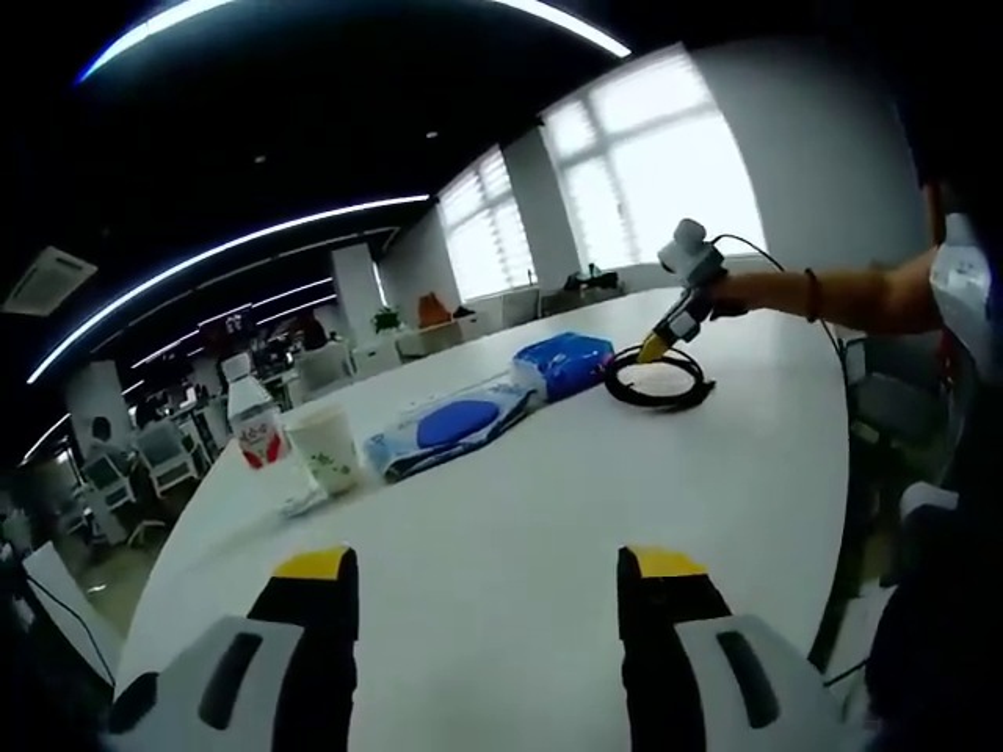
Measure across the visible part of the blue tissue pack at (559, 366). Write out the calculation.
Physical span ≈ 15.5 cm
Edges: (515, 383), (612, 347)
Span in pixels = √((612 - 515)² + (383 - 347)²) = 103 px
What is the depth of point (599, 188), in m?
2.469
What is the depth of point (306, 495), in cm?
31.7
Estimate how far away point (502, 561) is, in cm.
19.7
